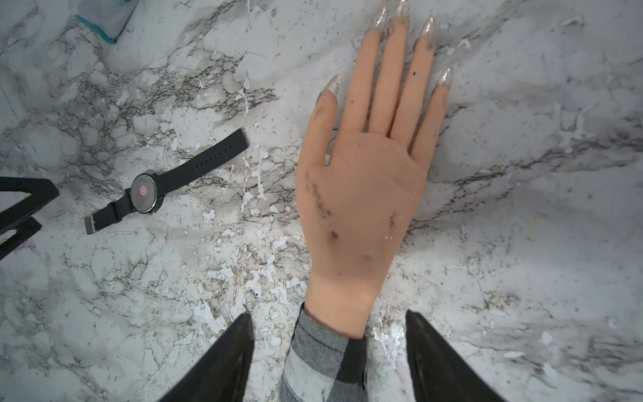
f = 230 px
Q1. how far is the hand from the sleeve near (319, 358) at the finger tips
(Unit: millimetres)
A1. 58mm

